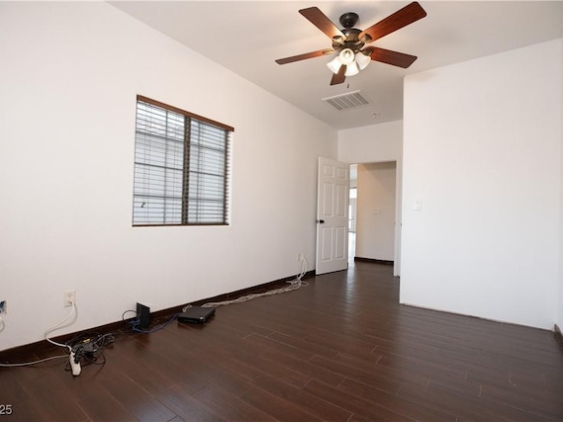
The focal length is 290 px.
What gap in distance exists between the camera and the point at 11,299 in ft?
6.23

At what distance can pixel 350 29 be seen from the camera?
2376mm

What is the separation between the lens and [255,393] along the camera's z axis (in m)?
1.64

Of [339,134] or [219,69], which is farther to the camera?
[339,134]

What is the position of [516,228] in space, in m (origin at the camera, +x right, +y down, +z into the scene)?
(2.28, 0.17, 2.92)

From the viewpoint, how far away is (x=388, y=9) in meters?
2.37

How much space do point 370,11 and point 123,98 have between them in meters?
2.19

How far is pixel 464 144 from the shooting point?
10.4 feet

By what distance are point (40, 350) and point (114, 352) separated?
1.65 feet

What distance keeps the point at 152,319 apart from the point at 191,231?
0.91 metres

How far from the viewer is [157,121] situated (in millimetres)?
2803

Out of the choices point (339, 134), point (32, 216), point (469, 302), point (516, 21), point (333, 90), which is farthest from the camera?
point (339, 134)

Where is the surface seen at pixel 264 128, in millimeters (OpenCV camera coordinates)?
(-236, -1128, 4015)

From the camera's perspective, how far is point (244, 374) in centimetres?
184

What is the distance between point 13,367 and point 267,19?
318cm

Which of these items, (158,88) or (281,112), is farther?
(281,112)

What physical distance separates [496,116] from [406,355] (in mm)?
2536

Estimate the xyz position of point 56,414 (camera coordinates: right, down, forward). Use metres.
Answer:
(-1.11, 1.01, 1.41)

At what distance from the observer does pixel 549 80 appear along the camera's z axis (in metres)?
2.83

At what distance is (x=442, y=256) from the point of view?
327 centimetres

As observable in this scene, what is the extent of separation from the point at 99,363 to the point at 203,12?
282cm

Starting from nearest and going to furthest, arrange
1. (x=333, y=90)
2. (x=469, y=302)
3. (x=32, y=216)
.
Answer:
(x=32, y=216)
(x=469, y=302)
(x=333, y=90)

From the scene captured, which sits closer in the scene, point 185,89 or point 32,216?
point 32,216
